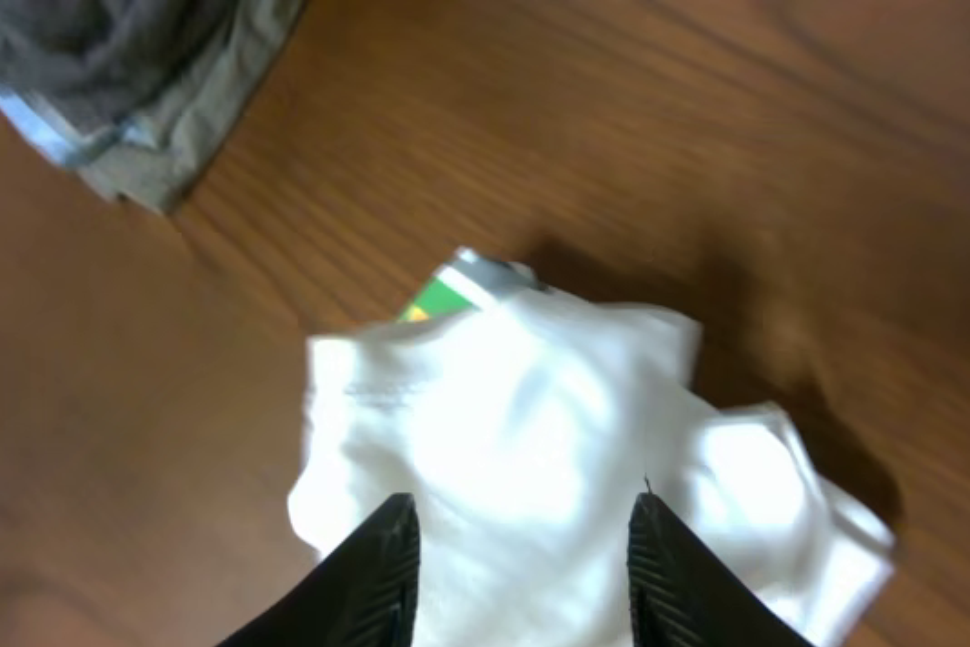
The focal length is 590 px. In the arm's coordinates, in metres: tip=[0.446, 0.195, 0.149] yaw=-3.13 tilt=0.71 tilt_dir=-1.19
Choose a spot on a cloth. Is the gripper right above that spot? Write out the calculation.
Cloth: at (88, 55)
Going straight down, the gripper lands at: (641, 490)
Gap right in the image ≈ -0.255 m
Gap up in the image ≈ 0.207 m
Image right, in the arm's axes = (cos(yaw), sin(yaw)) = (cos(-3.13), sin(-3.13)) = (-1.000, -0.012)
Image up, in the arm's axes = (-sin(yaw), cos(yaw)) = (0.012, -1.000)
Move = gap right · image right + gap up · image up = -0.255 · (-1.000, -0.012) + 0.207 · (0.012, -1.000) = (0.257, -0.204) m
New position = tip + move = (0.446, 0.195) + (0.257, -0.204) = (0.703, -0.009) m
Length of the move = √(0.257² + (-0.204)²) = 0.328 m
Lined up (within 0.02 m)? 0.328 ≥ 0.02, so no
